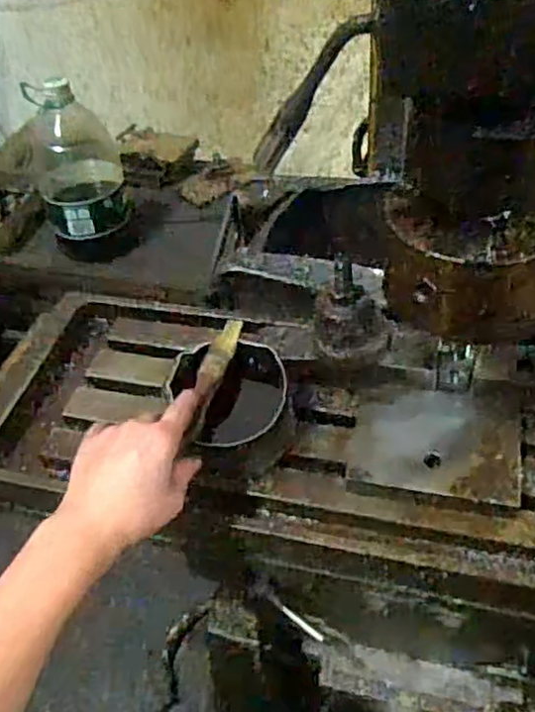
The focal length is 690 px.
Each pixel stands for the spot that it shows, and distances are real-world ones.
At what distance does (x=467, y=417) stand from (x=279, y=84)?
4.583 ft

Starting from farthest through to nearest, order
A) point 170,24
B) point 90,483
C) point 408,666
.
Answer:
point 170,24 → point 408,666 → point 90,483

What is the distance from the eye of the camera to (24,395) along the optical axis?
66.7 centimetres

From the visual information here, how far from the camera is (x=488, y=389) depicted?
1.903ft

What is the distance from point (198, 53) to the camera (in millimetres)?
1731

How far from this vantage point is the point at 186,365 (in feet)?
1.96

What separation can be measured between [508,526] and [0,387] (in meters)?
0.48

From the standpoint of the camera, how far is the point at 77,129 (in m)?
1.39

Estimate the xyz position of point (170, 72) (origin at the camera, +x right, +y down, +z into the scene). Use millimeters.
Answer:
(-258, -758, 1826)

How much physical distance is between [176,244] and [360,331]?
44.12 inches

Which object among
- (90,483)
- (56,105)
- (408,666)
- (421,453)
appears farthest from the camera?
(56,105)

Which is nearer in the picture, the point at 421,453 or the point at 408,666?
the point at 421,453

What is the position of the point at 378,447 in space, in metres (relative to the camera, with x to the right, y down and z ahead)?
(0.090, 0.073, 0.555)

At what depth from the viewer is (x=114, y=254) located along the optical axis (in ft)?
5.00

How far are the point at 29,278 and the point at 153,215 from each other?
40.9 centimetres

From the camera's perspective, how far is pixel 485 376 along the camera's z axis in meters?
0.57

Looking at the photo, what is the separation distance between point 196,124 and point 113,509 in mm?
1638

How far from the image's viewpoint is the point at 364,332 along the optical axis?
0.58 m

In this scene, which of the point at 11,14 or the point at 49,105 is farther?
the point at 11,14

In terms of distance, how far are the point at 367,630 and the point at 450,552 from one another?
0.632 feet

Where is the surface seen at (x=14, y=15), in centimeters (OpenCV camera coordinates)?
(-70.0, -94.2, 187.8)

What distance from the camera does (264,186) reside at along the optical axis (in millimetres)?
856

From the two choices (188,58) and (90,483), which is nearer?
(90,483)
